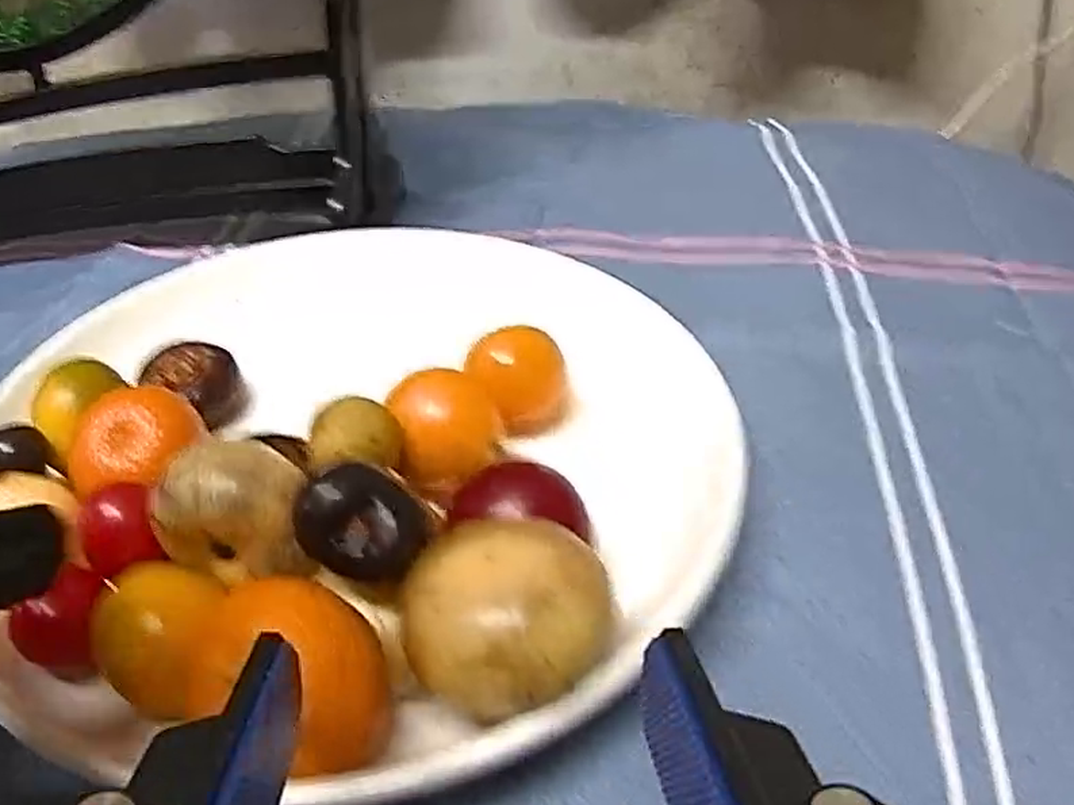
What's the z-distance of the tan fruit from the camera? Round it. Write numbers in words.
Answer: sixteen centimetres
Please work out how wide the tan fruit is. Round it. Write numbers in words.
Answer: four centimetres
How far off is the tan fruit at (510, 621) from the plate at (624, 398)? Round it. Write numbers in words.
Answer: thirteen centimetres
Could you estimate how far the plate is from the camera? Round it. Write numbers in words.
Answer: twenty-seven centimetres
